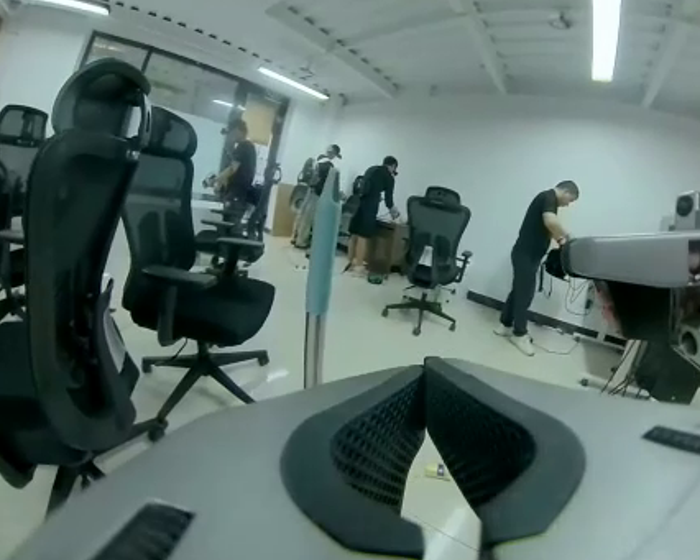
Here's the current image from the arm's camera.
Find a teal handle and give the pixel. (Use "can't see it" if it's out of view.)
x=322, y=258

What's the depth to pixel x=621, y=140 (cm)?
128

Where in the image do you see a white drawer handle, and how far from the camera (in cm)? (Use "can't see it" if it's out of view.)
can't see it

